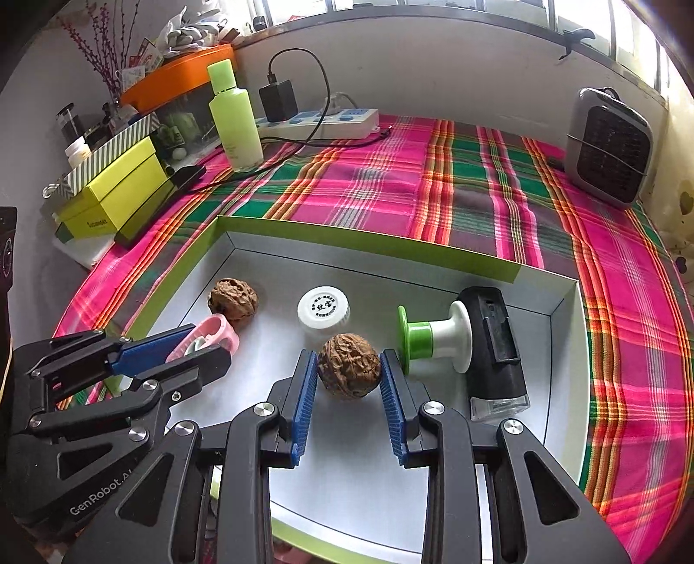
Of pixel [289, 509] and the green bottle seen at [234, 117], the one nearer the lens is pixel [289, 509].
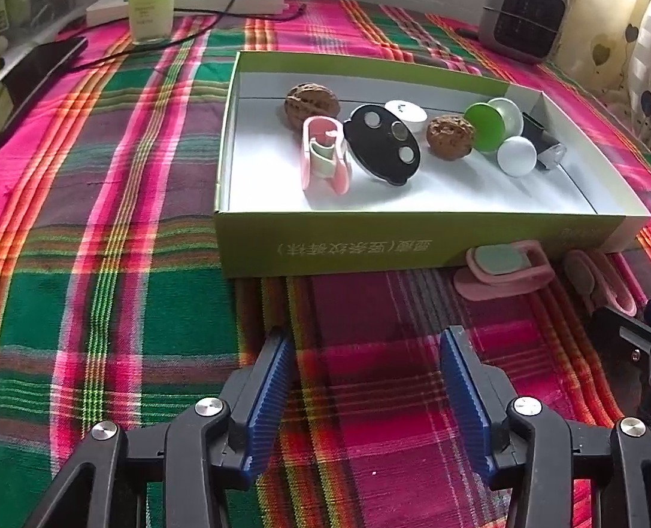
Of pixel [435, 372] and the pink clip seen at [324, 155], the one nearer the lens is pixel [435, 372].
